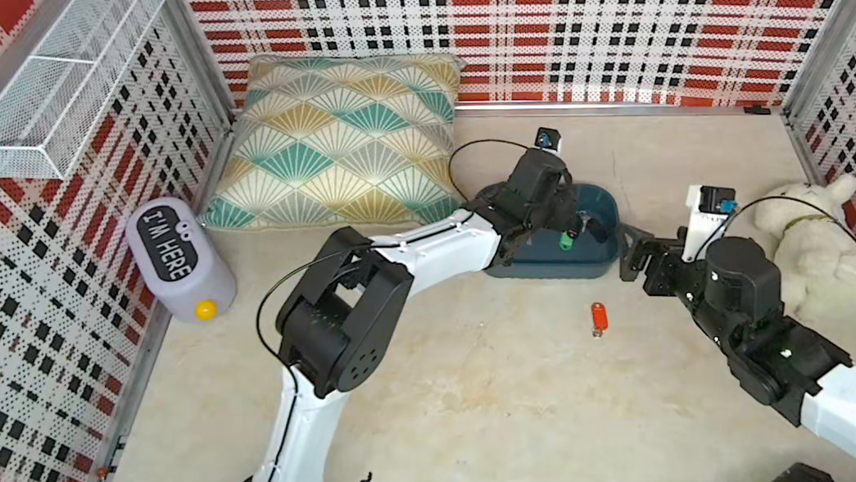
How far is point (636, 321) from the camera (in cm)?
95.7
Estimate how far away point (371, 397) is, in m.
0.87
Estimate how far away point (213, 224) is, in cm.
93.8
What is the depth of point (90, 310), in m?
0.86
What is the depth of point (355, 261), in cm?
58.9
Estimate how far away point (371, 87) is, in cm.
104.8
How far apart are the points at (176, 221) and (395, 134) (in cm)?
36.4
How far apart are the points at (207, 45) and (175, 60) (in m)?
0.07
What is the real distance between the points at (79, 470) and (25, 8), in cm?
62.0
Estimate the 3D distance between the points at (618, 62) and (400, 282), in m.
0.83
